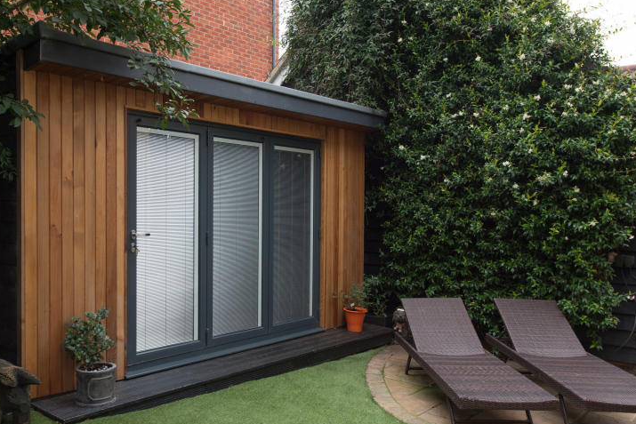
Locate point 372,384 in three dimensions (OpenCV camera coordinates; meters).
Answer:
(0.47, 1.52, 4.57)

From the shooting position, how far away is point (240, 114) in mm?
5005

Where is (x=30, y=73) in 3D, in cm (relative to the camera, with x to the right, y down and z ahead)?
(-200, -96, 358)

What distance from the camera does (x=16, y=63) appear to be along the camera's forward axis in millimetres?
3546

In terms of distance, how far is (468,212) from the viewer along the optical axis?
5.74m

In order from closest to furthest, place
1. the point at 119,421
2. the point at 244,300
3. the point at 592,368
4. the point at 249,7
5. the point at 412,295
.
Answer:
the point at 119,421 < the point at 592,368 < the point at 244,300 < the point at 412,295 < the point at 249,7

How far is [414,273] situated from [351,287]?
76 centimetres

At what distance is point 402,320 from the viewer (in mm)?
5943

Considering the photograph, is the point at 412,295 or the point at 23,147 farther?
the point at 412,295

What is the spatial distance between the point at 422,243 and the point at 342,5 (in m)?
3.26

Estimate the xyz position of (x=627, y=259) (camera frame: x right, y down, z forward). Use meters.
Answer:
(3.01, 0.46, 5.18)

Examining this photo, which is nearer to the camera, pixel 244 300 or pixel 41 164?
pixel 41 164

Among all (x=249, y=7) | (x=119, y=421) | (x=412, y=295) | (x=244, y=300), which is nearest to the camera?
(x=119, y=421)

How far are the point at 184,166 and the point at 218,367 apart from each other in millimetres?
1778

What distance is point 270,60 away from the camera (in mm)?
10769

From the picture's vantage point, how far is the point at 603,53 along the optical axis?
5.50m

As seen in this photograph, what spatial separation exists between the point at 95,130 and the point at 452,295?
4.08m

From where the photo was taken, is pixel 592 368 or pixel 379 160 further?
pixel 379 160

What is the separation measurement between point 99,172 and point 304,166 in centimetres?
247

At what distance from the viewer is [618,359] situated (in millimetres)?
5283

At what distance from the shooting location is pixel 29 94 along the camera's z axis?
3571mm

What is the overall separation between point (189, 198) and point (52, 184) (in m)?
1.22

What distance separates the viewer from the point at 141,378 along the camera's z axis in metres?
4.12
